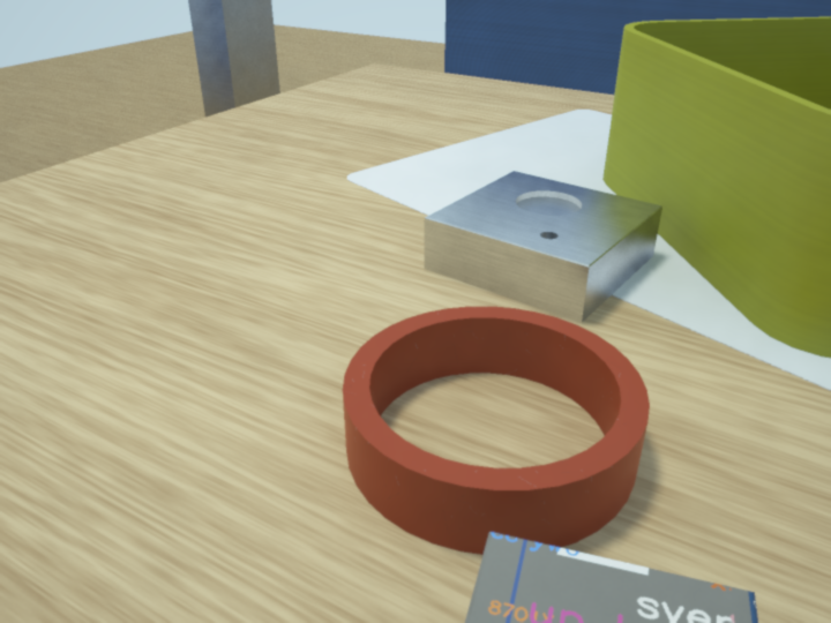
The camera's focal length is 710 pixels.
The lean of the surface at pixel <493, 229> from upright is 90 deg.
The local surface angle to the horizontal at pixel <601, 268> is 90 deg.
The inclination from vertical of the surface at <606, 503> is 0 deg.
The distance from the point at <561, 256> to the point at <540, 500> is 12.9 cm.
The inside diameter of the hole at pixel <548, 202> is 3.1 cm.
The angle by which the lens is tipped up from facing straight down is 59 deg.
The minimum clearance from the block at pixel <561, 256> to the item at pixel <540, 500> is 3.9 cm.
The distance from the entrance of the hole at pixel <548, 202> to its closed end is 0.3 cm.
